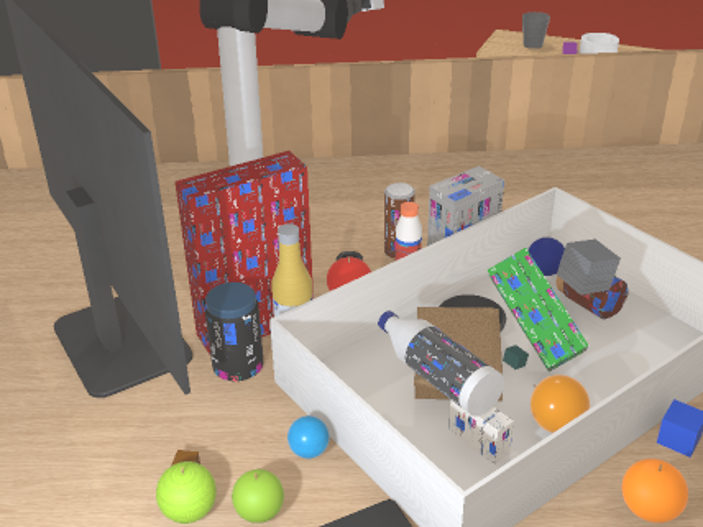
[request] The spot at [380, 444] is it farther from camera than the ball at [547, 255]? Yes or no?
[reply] No
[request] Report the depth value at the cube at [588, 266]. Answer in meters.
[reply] 1.34 metres
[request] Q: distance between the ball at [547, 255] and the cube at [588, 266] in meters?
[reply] 0.16 metres
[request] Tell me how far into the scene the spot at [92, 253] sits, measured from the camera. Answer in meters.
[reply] 1.26 metres
